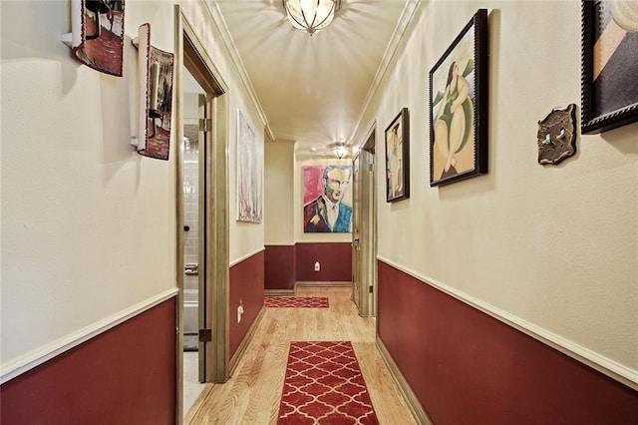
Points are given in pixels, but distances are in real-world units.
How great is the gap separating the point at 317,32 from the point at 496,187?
1.81 meters

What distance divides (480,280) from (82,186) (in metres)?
1.36

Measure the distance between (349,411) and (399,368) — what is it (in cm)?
53

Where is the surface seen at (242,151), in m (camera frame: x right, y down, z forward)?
(-0.68, -0.55, 3.19)

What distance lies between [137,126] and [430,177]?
1401mm

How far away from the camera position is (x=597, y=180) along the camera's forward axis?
79 cm

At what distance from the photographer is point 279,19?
7.55 ft

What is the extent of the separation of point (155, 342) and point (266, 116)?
348cm

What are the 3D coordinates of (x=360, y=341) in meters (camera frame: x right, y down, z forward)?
(0.41, 1.28, 3.53)

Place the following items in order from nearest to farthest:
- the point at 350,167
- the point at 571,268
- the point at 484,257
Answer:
the point at 571,268
the point at 484,257
the point at 350,167

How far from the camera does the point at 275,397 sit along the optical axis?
2375 millimetres

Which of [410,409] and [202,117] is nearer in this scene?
[410,409]

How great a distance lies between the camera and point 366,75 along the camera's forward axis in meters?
3.19

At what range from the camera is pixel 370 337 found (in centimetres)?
365

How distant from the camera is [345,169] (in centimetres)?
659

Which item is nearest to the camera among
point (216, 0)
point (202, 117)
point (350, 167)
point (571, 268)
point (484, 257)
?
point (571, 268)

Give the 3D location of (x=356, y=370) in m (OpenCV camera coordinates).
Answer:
(0.30, 1.25, 2.82)

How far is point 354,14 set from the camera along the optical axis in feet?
7.34

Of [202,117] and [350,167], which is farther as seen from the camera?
[350,167]

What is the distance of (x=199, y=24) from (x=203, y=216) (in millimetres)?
1260

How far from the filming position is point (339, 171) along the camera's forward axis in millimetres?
6582

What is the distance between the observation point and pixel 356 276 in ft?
16.3

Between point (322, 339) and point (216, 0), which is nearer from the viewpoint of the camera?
point (216, 0)
